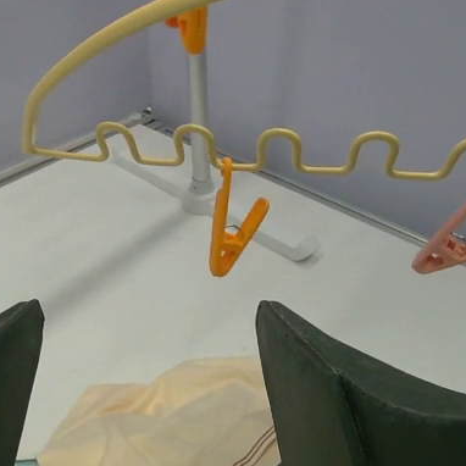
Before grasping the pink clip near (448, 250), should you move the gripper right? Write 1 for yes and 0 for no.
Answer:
1
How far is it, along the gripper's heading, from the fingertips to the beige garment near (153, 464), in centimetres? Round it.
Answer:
~1cm.
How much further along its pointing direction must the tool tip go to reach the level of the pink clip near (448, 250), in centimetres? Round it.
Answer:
~10cm.
